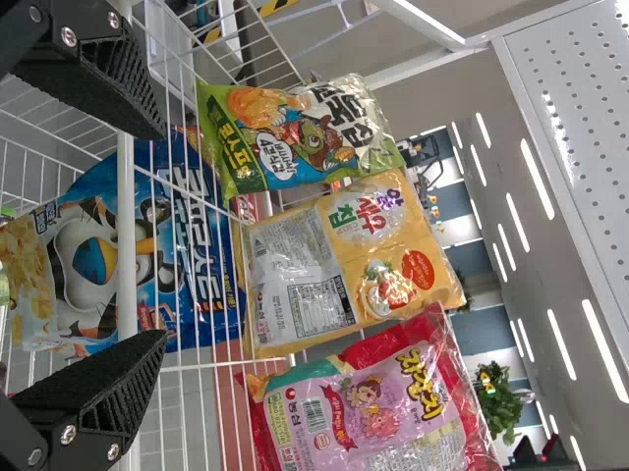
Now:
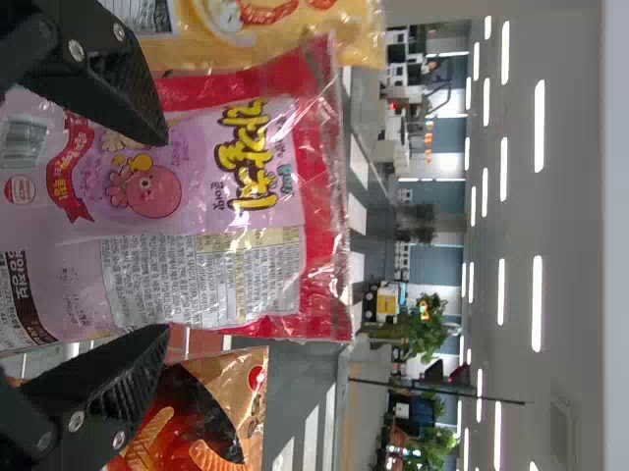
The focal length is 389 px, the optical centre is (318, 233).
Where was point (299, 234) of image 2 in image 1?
[458, 422]
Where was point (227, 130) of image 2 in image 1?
[408, 377]
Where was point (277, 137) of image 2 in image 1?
[432, 371]
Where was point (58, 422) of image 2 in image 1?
on the gripper
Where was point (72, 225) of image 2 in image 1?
[349, 453]
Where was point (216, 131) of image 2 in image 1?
[403, 379]
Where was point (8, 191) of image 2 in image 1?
[315, 443]
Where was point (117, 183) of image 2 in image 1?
[366, 424]
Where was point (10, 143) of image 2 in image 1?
[310, 417]
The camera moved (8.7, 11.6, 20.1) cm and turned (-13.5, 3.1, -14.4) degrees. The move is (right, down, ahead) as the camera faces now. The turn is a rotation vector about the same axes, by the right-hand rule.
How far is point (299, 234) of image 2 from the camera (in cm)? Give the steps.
Same point in image 1: (458, 422)
Lens distortion: small
With the camera's turn undone = (458, 422) rotated by (13.5, -3.1, 14.4) degrees = (389, 340)
Shift in y = 340 − 234 = 106 px
Pixels from centre = 340 − 233 = 107 px
Depth = (focal length × move down − pixels from centre × move ahead) / shift = (389 × 11.6 − 107 × 20.1) / 106 = (4512.4 − 2150.7) / 106 = 2361.7 / 106 = 22.3 cm
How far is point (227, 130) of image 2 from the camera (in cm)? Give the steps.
Same point in image 1: (408, 377)
Lens distortion: small
With the camera's turn undone = (408, 377) rotated by (13.5, -3.1, 14.4) degrees = (357, 293)
Shift in y = 293 − 130 = 163 px
Pixels from centre = 293 − 233 = 60 px
Depth = (focal length × move down − pixels from centre × move ahead) / shift = (389 × 11.6 − 60 × 20.1) / 163 = (4512.4 − 1206) / 163 = 3306.4 / 163 = 20.3 cm
